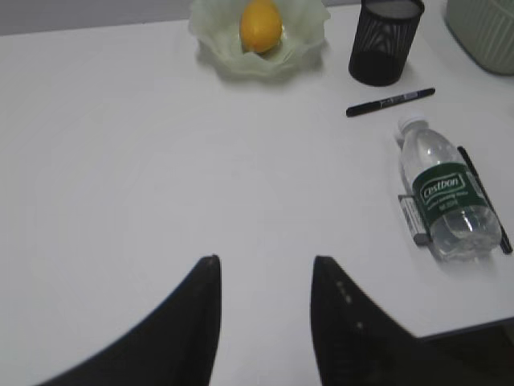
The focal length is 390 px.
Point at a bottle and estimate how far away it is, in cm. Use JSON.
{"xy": [459, 219], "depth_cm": 36.2}
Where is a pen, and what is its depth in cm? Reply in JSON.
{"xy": [372, 106], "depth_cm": 52.7}
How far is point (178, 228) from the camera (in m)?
0.41
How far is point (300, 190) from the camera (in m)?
0.44
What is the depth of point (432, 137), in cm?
43.0
